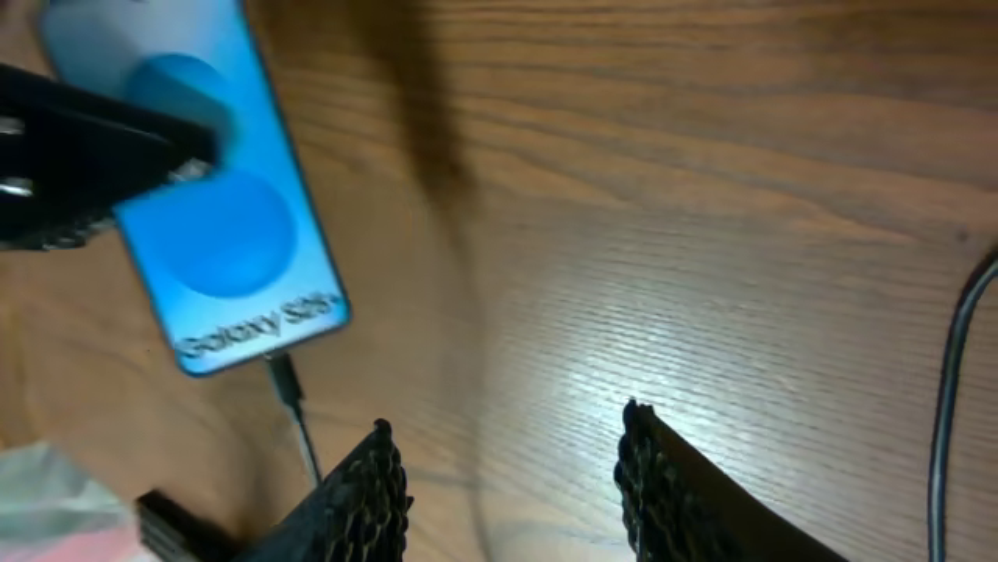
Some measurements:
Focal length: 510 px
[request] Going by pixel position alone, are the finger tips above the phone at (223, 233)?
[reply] no
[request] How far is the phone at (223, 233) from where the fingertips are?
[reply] around 16.6 cm
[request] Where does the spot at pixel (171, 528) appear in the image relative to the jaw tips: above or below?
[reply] below
